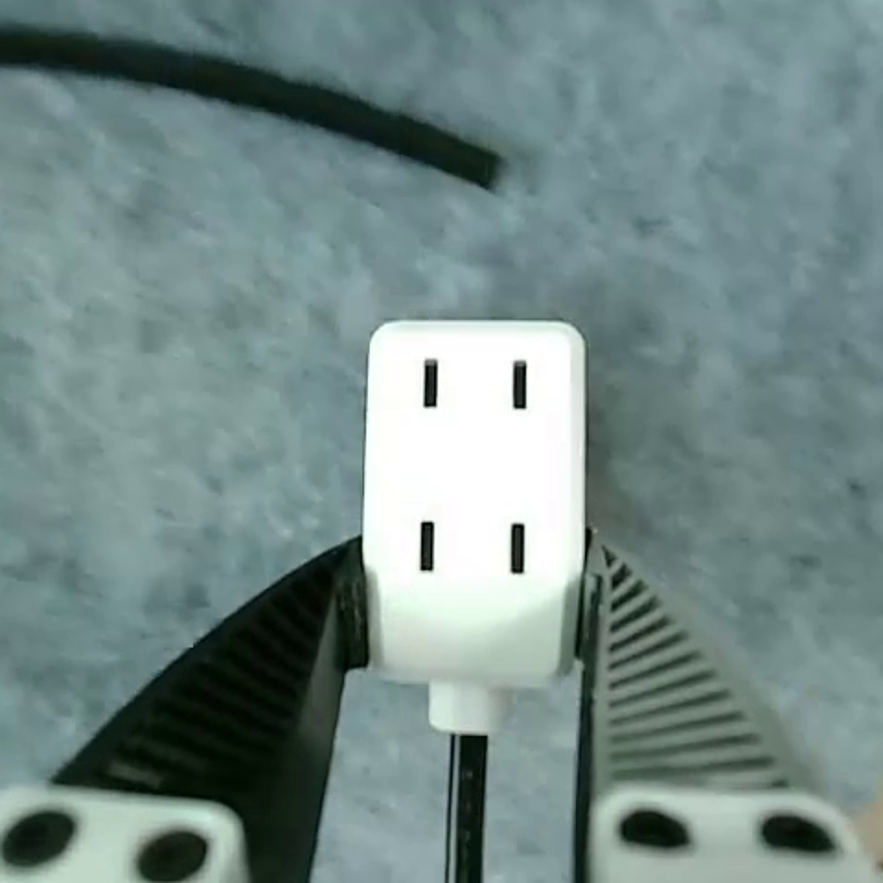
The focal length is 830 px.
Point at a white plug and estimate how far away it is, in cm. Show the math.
Location: (475, 403)
Endpoints: (473, 322), (473, 733)
Span in pixels = 733 - 322 = 411 px
Real span ≈ 6.0 cm
Depth = focal length × real span / span in pixels = 830 × 6.0 / 411 = 12.1 cm
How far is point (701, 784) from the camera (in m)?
0.079
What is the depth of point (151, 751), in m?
0.085
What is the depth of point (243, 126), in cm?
11.6
